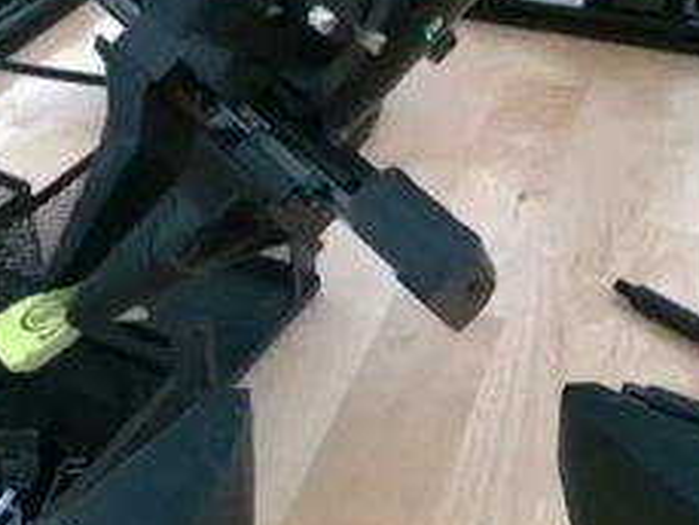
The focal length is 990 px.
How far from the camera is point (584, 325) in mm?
423

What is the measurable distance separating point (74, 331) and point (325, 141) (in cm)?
9.9

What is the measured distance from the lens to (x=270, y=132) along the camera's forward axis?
258 mm

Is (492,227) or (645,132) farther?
(645,132)

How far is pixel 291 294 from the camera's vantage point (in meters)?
0.430

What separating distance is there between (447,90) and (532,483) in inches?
11.35

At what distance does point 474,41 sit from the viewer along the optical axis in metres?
0.632

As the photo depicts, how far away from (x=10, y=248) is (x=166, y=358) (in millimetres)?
65

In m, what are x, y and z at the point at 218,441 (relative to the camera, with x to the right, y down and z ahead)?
(-0.012, 0.016, 0.089)

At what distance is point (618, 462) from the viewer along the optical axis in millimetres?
90

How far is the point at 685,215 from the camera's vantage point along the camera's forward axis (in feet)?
1.597

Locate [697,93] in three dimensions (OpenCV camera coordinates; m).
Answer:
(0.203, -0.099, 0.584)

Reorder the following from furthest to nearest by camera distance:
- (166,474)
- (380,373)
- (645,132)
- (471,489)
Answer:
(645,132), (380,373), (471,489), (166,474)

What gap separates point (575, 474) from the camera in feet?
0.335

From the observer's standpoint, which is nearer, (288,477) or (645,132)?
(288,477)

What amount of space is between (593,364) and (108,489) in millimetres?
347

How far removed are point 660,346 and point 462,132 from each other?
0.181 m

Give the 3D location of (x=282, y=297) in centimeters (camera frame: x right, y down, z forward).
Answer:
(-3.0, 1.5, 42.9)

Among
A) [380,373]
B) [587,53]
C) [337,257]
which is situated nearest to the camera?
[380,373]

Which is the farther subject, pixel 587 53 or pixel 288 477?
pixel 587 53

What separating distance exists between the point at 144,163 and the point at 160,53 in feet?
0.123

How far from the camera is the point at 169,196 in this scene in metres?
0.284

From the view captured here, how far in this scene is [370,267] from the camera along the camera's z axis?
1.481 feet
